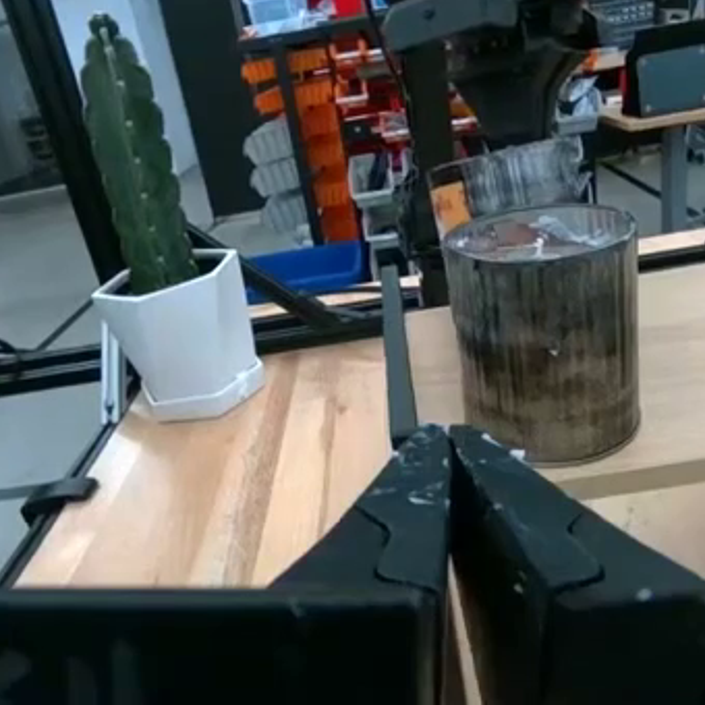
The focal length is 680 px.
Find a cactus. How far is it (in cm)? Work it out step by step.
Position in the image: (121, 113)
Endpoints: (97, 15), (167, 286)
Apparent size = √((167 - 97)² + (286 - 15)²) = 280 px
Actual size ≈ 24.2 cm
Depth = focal length × actual size / apparent size = 680 × 24.2 / 280 = 58.8 cm
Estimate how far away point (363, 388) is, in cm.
67.2
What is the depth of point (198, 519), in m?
0.523
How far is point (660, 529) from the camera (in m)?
0.429
